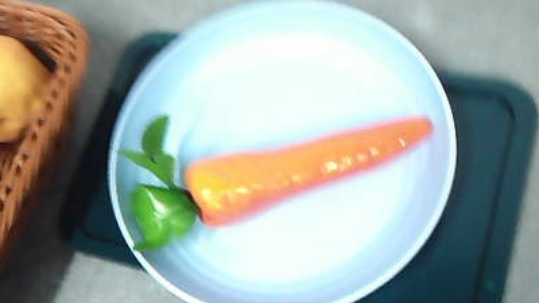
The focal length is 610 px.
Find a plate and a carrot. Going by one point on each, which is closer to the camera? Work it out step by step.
Plate: pixel (276, 72), depth ≈ 38.4 cm
Carrot: pixel (231, 186), depth ≈ 33.0 cm
Compare the depths: 33.0 < 38.4
Answer: carrot
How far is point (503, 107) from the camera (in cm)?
35.6
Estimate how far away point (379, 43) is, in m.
0.359
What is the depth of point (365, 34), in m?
0.362
